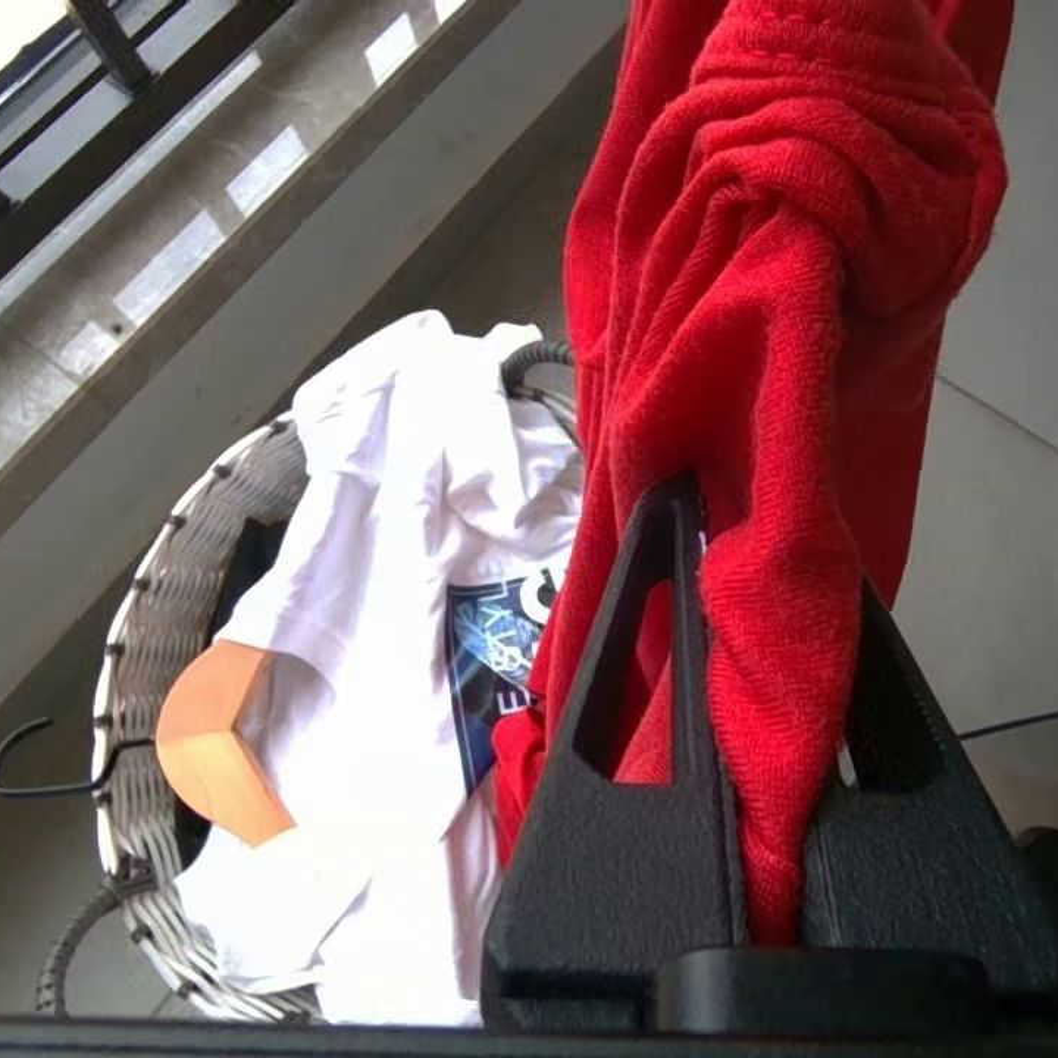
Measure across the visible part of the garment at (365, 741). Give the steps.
Real size ~ 37.1 cm
Opposite edges: (316, 987), (448, 327)
Apparent size = sqrt((448 - 316)**2 + (987 - 327)**2) = 673 px
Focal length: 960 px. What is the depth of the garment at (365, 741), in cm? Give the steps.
Distance = focal length * real size / apparent size = 960 * 37.1 / 673 = 52.9 cm
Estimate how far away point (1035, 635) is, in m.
0.868
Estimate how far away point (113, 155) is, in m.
0.651
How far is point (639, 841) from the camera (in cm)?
8.4
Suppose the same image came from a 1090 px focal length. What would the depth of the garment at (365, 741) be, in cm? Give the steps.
Distance = focal length * real size / apparent size = 1090 * 37.1 / 673 = 60.1 cm
